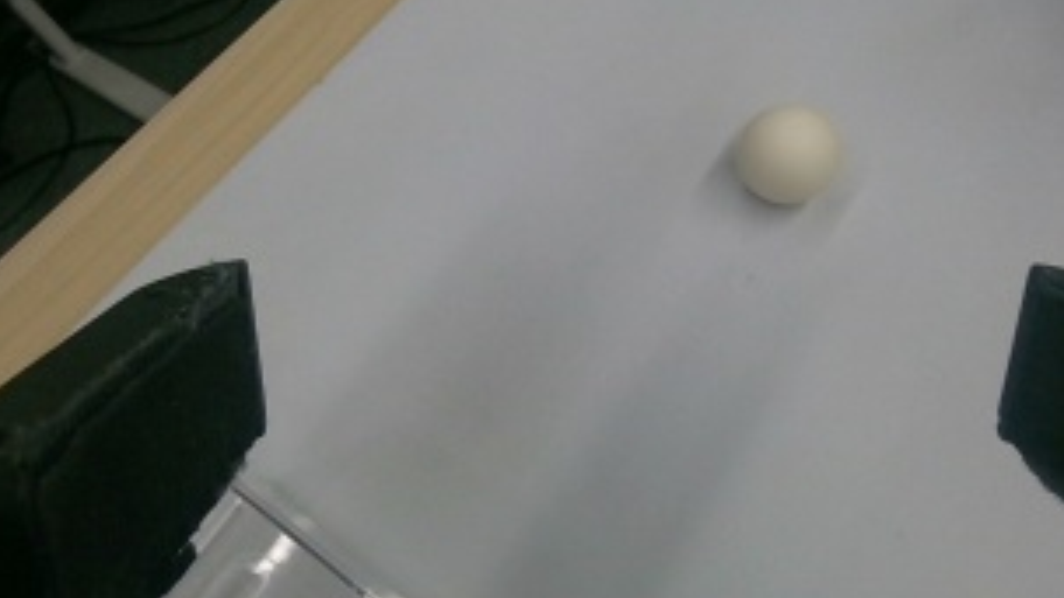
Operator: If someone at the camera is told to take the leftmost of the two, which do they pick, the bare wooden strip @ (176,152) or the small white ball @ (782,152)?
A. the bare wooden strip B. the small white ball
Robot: A
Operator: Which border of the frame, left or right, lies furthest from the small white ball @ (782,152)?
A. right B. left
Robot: B
